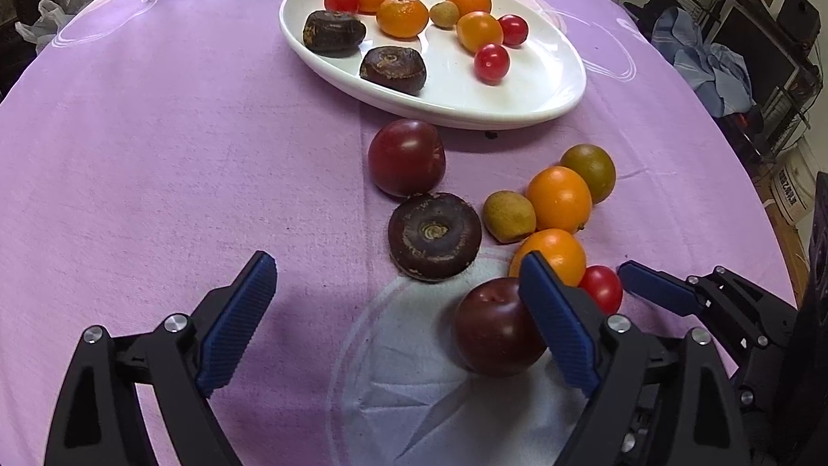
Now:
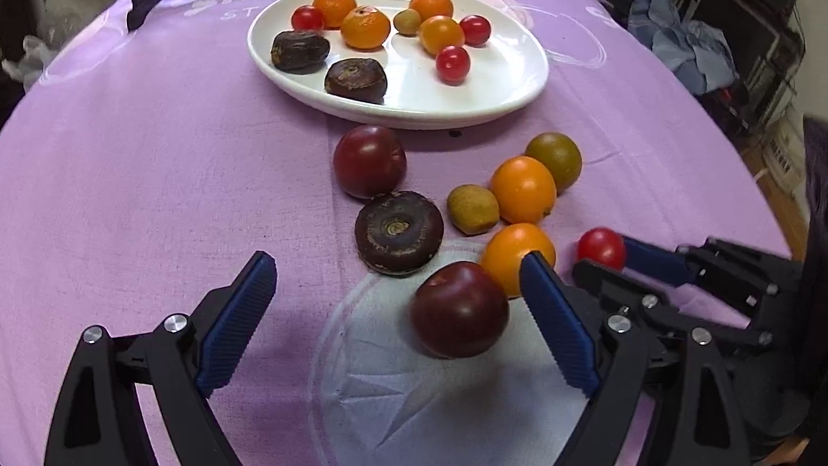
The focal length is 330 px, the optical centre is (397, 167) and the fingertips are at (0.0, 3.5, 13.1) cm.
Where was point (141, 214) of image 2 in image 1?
[154, 195]
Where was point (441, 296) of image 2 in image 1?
[485, 311]
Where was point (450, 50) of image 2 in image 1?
[491, 48]
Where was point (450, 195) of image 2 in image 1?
[488, 201]
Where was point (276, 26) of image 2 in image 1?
[308, 4]
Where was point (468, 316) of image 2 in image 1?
[511, 333]
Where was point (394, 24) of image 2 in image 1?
[431, 16]
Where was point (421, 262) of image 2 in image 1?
[458, 270]
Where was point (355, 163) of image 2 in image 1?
[394, 158]
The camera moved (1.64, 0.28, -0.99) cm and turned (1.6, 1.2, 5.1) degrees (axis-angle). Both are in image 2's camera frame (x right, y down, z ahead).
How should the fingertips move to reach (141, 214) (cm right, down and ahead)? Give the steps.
Same point in image 1: (154, 195)
Lens distortion: too large to triangulate
Estimated depth ≈ 15.2 cm
Right of the camera ≈ -15.2 cm
Down from the camera ≈ 2.8 cm
Offset = (right, down, depth) - fingertips = (-15.2, 2.8, 15.2) - (0.0, 3.5, 13.1) = (-15.2, -0.7, 2.1) cm
Between the fingers? no
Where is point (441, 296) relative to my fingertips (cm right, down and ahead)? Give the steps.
Same point in image 1: (485, 311)
Lens distortion: too large to triangulate
Estimated depth ≈ 11.8 cm
Right of the camera ≈ 1.7 cm
Down from the camera ≈ 4.9 cm
Offset = (right, down, depth) - fingertips = (1.7, 4.9, 11.8) - (0.0, 3.5, 13.1) = (1.7, 1.4, -1.3) cm
Between the fingers? maybe
